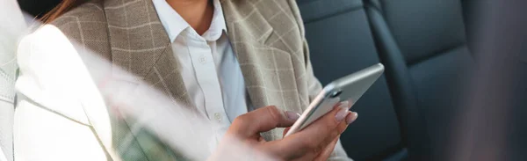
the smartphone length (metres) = 0.133
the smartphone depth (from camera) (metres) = 0.995
